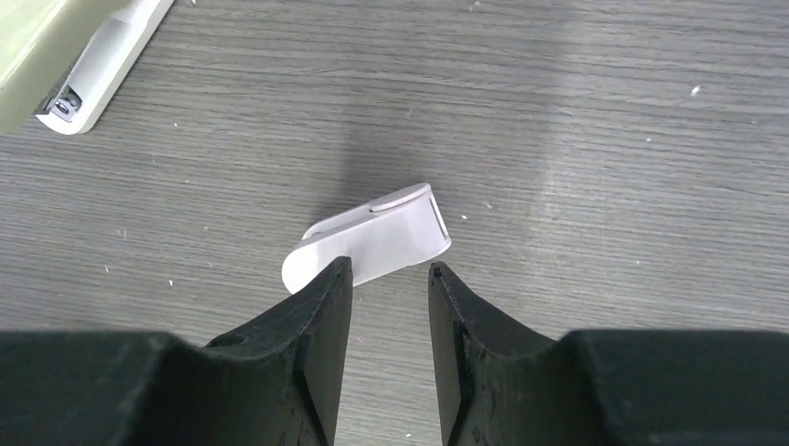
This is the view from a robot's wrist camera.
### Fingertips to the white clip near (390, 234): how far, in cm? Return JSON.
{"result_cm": 1.4}

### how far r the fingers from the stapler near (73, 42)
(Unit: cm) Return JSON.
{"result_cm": 14.0}

